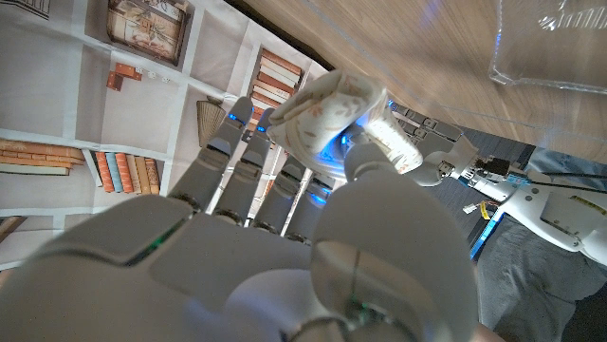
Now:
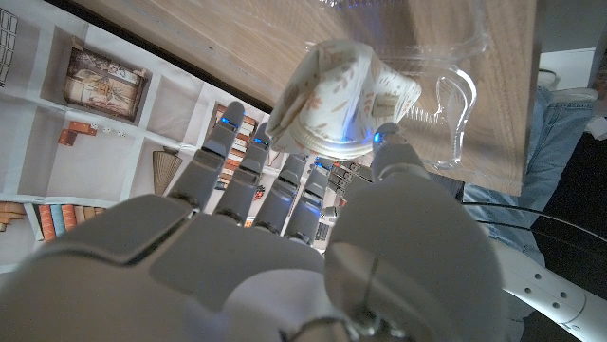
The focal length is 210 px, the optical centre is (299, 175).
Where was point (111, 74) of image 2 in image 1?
[152, 7]
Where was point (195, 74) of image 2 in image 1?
[241, 10]
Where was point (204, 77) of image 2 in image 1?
[249, 14]
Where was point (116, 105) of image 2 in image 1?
[158, 46]
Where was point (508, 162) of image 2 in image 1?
out of view
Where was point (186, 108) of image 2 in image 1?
[230, 52]
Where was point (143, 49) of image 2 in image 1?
out of view
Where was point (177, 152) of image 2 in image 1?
[221, 103]
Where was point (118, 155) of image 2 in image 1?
[163, 103]
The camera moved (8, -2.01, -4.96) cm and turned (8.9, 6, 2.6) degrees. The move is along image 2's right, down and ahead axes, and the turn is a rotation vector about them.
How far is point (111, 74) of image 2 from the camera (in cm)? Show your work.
In image 1: (152, 7)
Lens distortion: small, but non-square pixels can throw off triangulation
Estimated depth ≈ 50.6 cm
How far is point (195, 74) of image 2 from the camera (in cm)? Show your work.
In image 1: (241, 10)
Lens distortion: small, but non-square pixels can throw off triangulation
Estimated depth ≈ 63.6 cm
